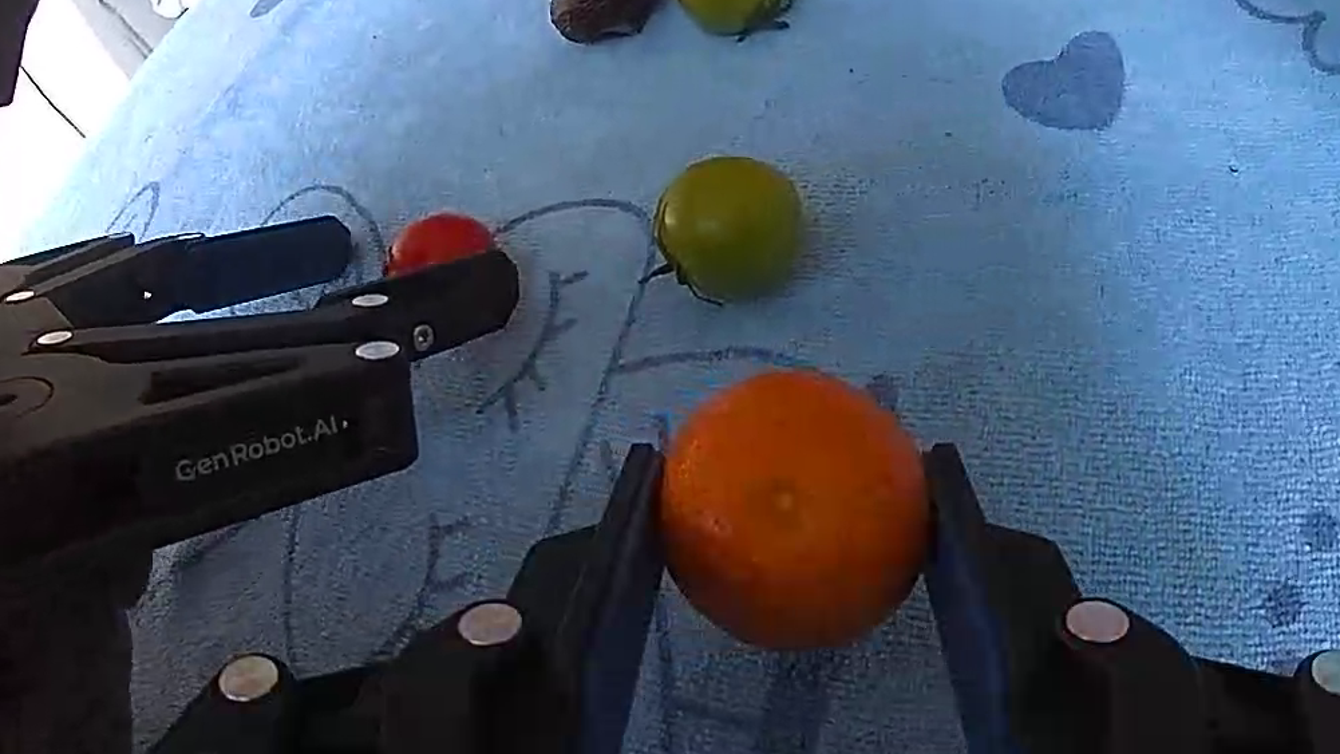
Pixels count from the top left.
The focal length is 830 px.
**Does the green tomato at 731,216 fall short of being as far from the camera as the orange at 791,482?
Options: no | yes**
no

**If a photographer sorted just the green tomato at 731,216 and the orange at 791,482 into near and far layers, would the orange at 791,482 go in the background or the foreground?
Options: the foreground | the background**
the foreground

